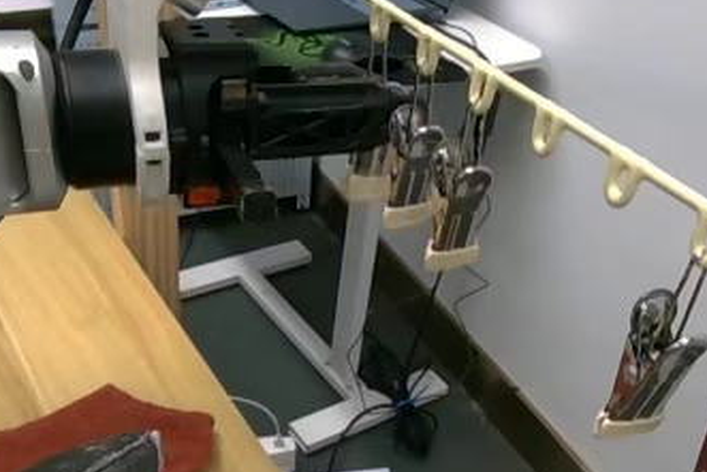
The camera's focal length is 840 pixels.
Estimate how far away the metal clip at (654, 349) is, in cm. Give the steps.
Real size: about 2.8 cm
Endpoints: (626, 340), (695, 362)
Apparent size = sqrt((695 - 626)^2 + (362 - 340)^2) = 72 px
Depth = focal length * real size / apparent size = 840 * 2.8 / 72 = 32.7 cm
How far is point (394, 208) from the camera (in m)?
0.389
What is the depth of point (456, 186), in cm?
35.8
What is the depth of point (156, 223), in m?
0.675
